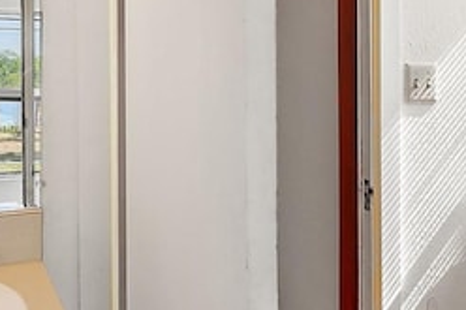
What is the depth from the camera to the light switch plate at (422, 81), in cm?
145.7
